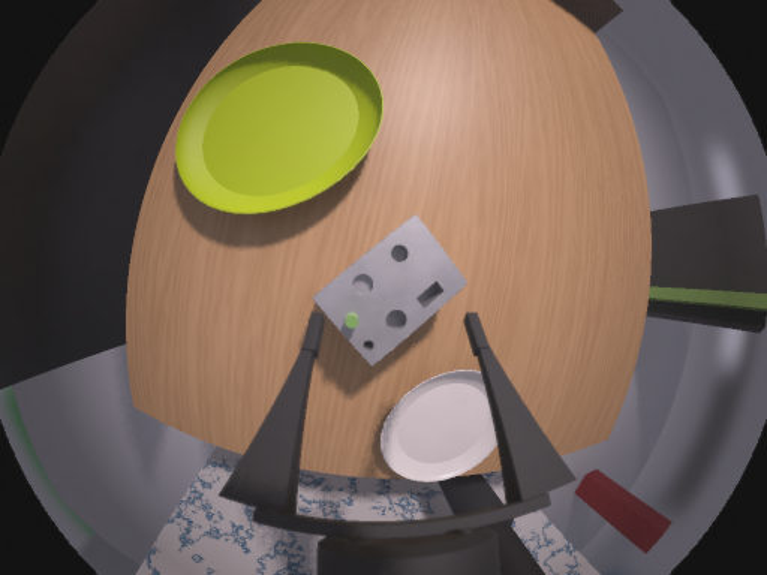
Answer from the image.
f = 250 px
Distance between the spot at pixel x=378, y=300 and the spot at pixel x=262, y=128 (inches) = 8.4 in
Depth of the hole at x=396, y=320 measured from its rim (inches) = 0.6 in
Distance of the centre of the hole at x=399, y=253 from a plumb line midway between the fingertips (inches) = 1.7 in
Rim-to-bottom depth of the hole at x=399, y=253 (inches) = 0.5 in
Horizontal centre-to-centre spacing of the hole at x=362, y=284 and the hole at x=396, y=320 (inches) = 1.4 in
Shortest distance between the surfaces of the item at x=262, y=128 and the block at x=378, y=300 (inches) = 2.5 in
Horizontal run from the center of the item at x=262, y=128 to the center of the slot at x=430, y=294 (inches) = 9.0 in
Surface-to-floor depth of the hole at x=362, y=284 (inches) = 0.2 in
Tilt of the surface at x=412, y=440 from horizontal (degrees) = 0°
